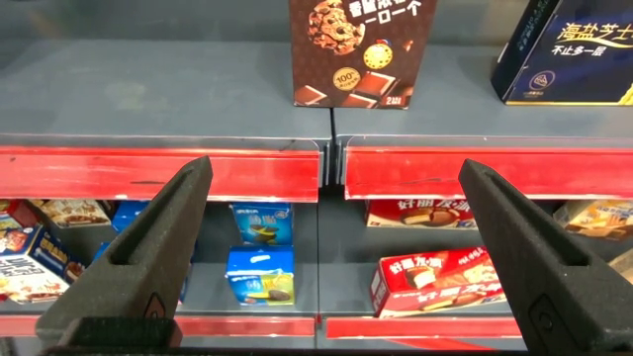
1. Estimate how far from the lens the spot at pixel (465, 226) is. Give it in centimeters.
about 59.0 centimeters
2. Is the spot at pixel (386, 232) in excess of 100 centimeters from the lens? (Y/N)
N
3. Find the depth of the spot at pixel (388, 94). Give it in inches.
about 9.1 inches
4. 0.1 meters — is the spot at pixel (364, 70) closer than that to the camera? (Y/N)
N
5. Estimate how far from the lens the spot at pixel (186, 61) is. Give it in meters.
about 0.294 meters
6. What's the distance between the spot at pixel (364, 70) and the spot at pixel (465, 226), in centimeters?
about 47.3 centimeters
